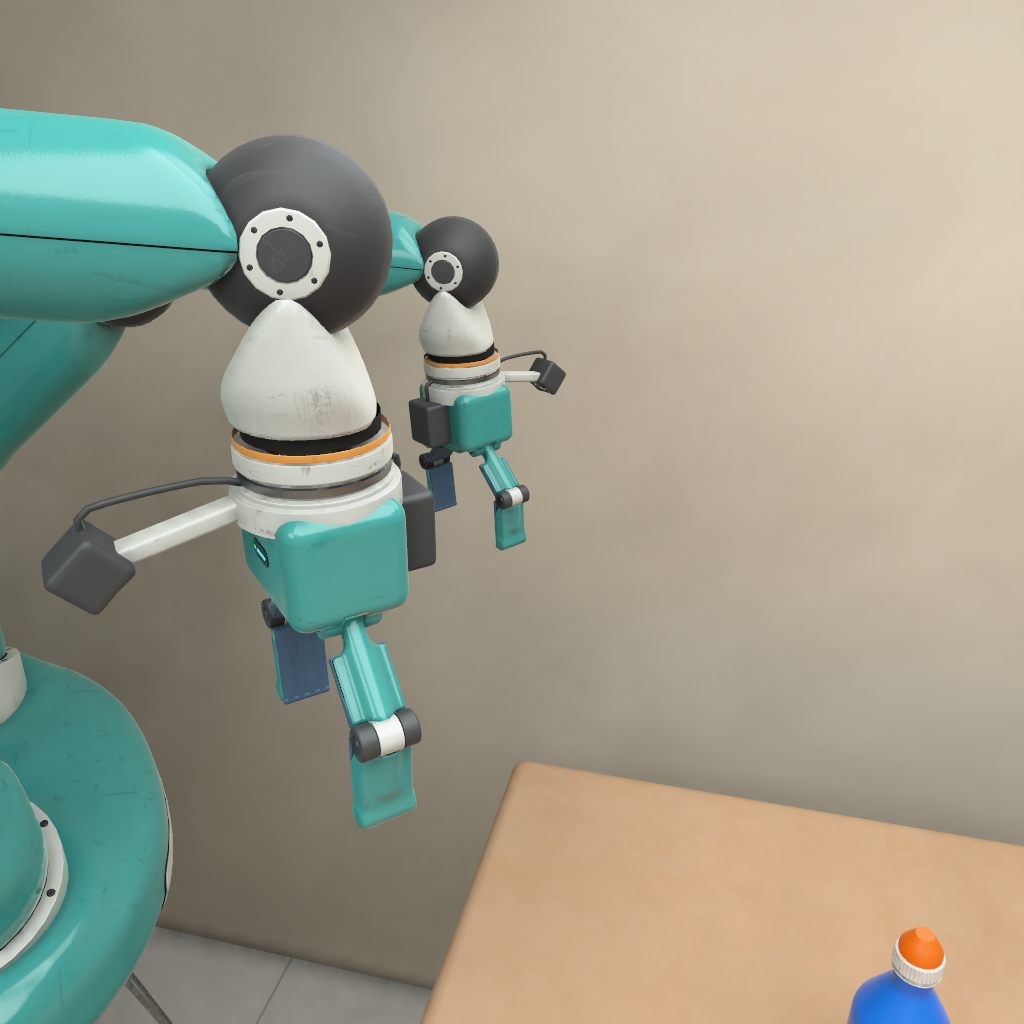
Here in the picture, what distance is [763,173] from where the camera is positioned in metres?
0.99

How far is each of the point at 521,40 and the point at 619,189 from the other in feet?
0.61

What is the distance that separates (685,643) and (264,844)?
857 millimetres

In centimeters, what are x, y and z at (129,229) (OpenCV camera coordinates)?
(-12.4, -9.2, 30.3)

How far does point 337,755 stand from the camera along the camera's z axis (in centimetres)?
148.8

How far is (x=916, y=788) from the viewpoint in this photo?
1256mm

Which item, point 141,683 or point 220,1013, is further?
point 220,1013

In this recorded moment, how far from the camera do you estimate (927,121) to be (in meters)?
0.93

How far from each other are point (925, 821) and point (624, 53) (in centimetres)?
105.2

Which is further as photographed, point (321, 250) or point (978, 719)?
point (978, 719)

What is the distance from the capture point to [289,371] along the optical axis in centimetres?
32.7

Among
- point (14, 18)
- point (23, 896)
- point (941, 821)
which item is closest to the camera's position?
point (23, 896)

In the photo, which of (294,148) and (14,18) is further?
(14,18)

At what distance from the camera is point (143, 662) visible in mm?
1506

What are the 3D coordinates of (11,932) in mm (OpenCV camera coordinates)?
(-338, 284, 629)

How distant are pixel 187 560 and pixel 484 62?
32.28 inches

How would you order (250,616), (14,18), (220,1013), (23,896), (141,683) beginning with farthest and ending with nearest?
(220,1013)
(141,683)
(250,616)
(14,18)
(23,896)

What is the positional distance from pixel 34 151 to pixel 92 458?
1.16 meters

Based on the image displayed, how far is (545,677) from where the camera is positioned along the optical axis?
1.33 metres

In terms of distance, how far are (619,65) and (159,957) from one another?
1.68 m

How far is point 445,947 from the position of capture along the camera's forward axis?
1.61 m

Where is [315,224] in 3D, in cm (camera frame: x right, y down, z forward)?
(-6.5, -9.6, 31.0)

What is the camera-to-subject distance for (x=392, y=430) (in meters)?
1.22
